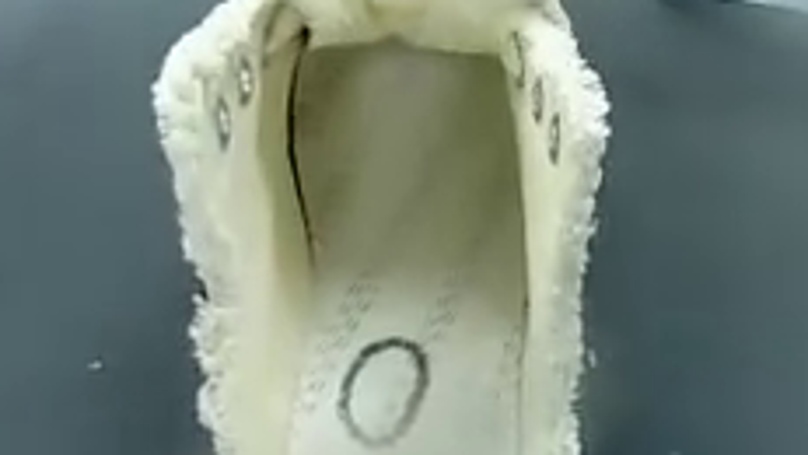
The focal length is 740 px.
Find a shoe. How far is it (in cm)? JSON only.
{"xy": [379, 281], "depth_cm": 21.4}
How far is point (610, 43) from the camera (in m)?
0.289
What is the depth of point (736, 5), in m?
0.315
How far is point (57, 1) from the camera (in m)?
0.290
